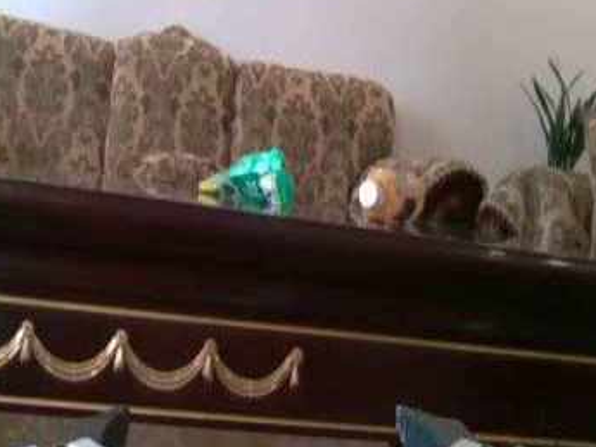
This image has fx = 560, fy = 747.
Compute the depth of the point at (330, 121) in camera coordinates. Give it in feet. Maybe 8.5 feet.
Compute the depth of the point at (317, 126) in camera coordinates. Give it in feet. Maybe 8.4 feet.
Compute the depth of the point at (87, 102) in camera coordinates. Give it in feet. Maybe 7.7 feet.
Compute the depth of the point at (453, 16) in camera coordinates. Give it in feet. Maybe 10.1 feet.
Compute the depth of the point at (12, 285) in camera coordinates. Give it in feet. Maybe 2.1 feet.
